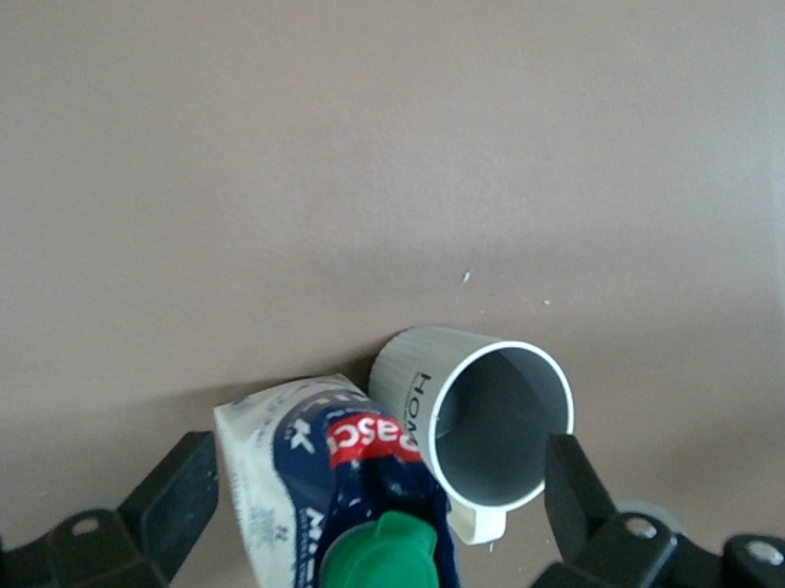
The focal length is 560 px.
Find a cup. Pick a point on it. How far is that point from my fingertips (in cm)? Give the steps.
Where the fingertips would meet: pixel (380, 466), depth ≈ 16.4 cm
Cup: pixel (489, 424), depth ≈ 32.4 cm
Forward = object depth - fingertip depth = 32.4 - 16.4 = 16.0 cm
Right of the fingertips ≈ 5.3 cm
Down from the fingertips ≈ 3.6 cm
Distance = √(forward² + right² + down²) = √(16.0² + 5.3² + 3.6²) = 17.2 cm
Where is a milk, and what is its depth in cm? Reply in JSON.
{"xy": [302, 459], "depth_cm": 18.4}
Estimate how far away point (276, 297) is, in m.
0.317
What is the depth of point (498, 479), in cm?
28.8
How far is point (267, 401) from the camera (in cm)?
25.9
